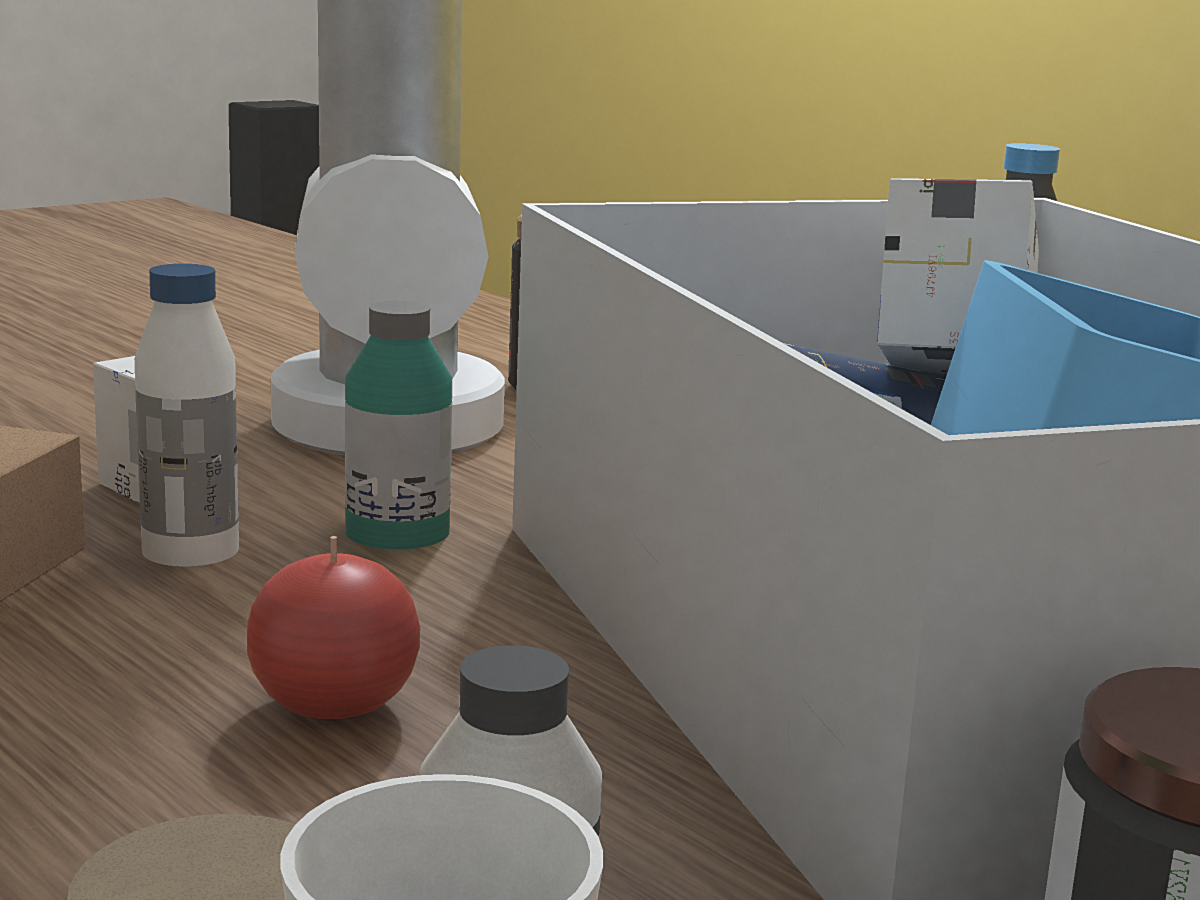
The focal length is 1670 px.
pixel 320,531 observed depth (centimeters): 85
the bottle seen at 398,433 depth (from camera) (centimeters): 82
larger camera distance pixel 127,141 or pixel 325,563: pixel 127,141
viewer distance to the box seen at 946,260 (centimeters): 73
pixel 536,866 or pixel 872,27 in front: pixel 536,866
